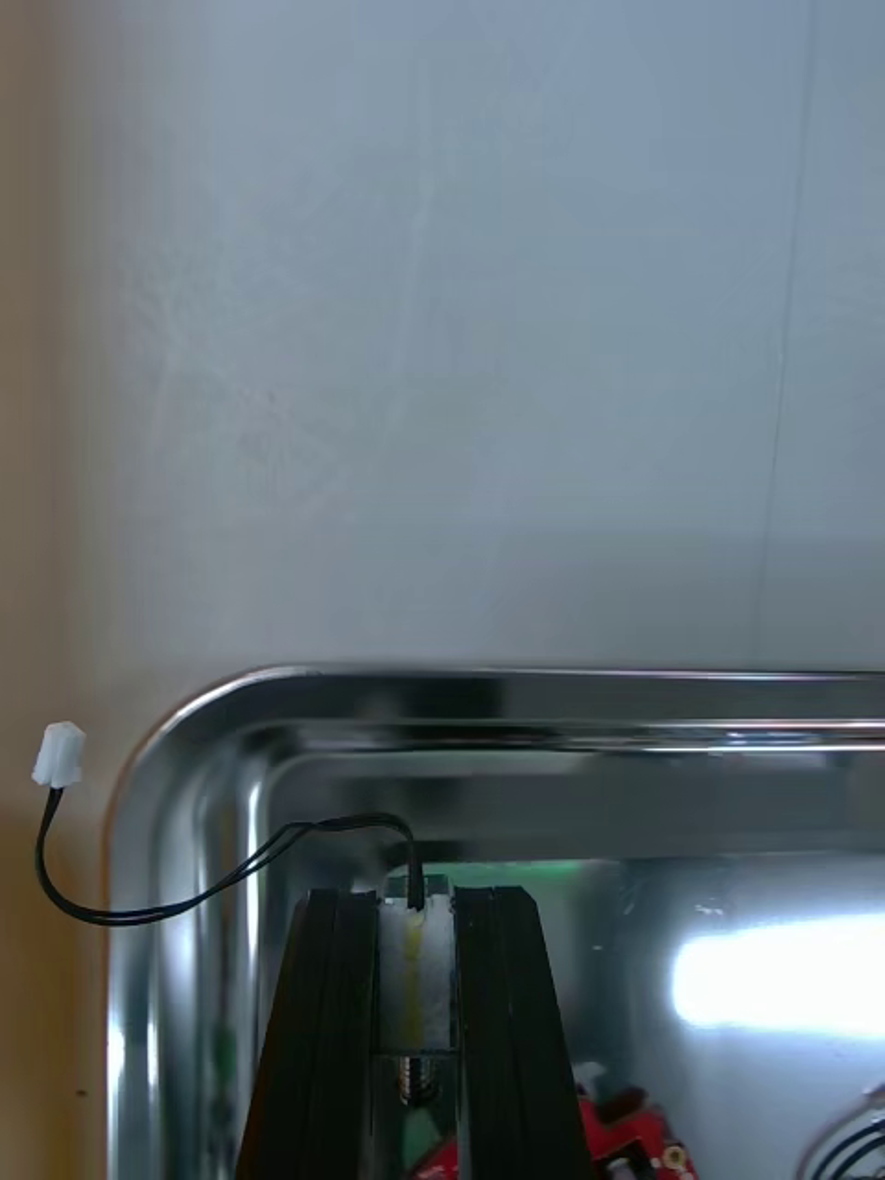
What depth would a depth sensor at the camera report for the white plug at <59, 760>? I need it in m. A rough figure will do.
approx. 0.17m
